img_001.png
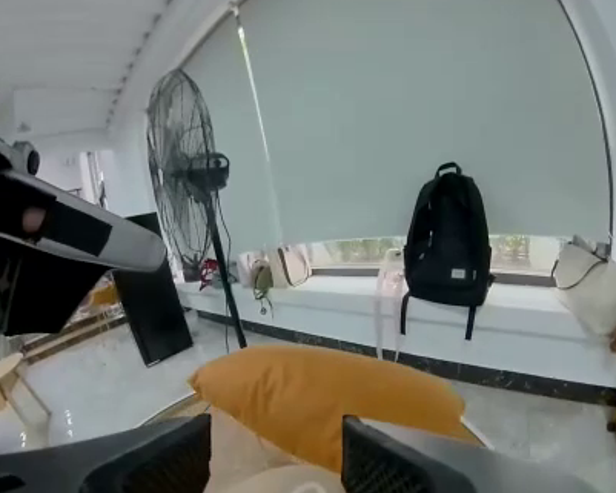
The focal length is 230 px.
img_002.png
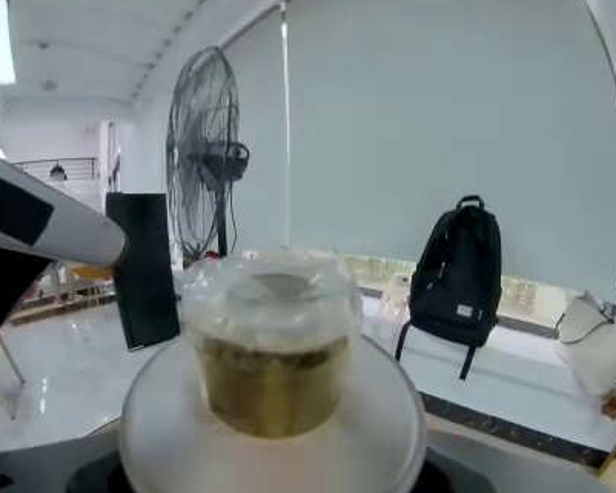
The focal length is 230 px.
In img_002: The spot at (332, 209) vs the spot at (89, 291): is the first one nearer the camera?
yes

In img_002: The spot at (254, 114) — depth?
about 1.57 metres

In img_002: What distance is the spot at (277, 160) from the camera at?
about 1.46 metres

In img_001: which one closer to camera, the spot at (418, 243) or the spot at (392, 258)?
the spot at (418, 243)

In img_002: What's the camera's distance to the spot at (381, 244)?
about 1.09 metres

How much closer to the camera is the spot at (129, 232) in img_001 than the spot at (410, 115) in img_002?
0.86 metres

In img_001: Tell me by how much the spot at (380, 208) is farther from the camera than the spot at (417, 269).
about 0.21 metres

